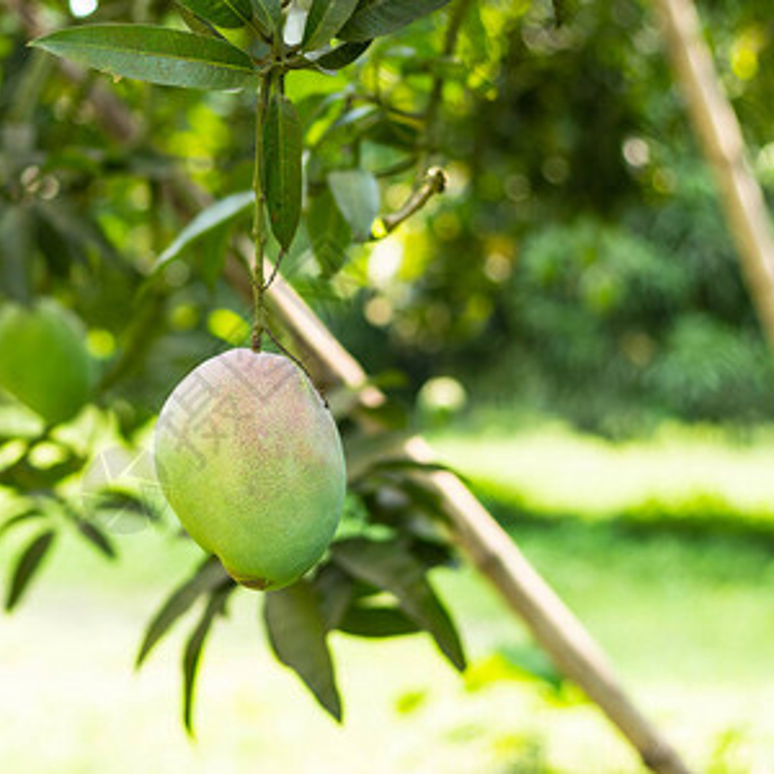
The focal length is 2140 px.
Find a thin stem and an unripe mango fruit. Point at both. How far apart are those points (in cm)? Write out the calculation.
Thin stem: at (259, 212), depth ≈ 100.8 cm
Unripe mango fruit: at (251, 465), depth ≈ 100.8 cm
Difference across the image ≈ 11.9 cm
Depth difference = 100.8 - 100.8 = 0.0 cm
Total distance = √(difference across the image² + depth difference²) = √(11.9² + 0.0²) = 11.9 cm
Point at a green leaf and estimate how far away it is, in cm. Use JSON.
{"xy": [153, 55], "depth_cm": 103.3}
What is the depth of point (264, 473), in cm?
101.0
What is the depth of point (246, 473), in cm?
100.7
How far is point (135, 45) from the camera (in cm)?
102.9
